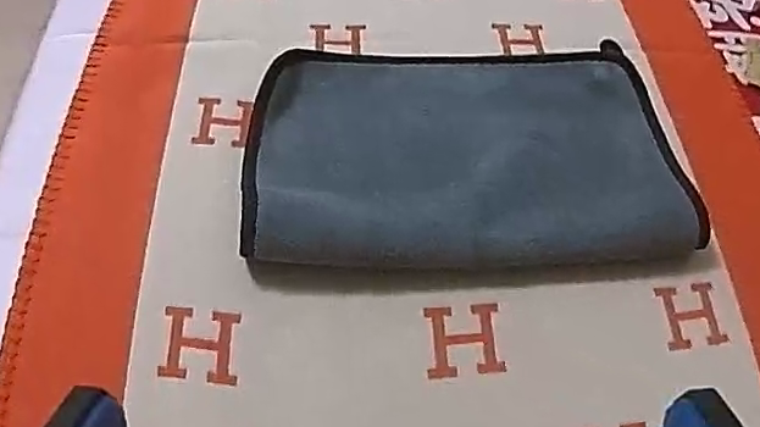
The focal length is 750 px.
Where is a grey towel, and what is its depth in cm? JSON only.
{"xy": [543, 160], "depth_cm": 49.6}
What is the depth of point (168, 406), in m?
0.384
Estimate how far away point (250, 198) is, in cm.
44.8
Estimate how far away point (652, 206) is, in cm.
46.4
